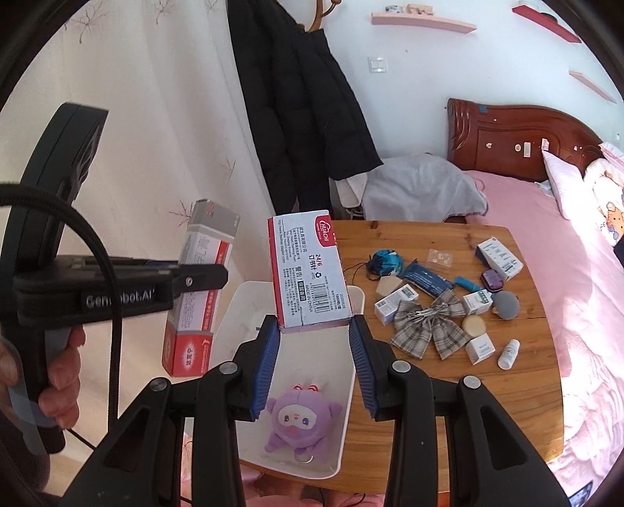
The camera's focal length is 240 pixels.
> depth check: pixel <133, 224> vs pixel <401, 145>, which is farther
Pixel <401, 145>.
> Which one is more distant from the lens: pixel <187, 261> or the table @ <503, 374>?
The table @ <503, 374>.
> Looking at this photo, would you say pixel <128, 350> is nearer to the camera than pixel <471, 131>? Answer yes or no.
Yes.
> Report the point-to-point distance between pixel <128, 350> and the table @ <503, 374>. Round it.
About 61 centimetres.
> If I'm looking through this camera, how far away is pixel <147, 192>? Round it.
About 29 centimetres.
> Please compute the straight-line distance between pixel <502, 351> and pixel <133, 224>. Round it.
About 64 centimetres.
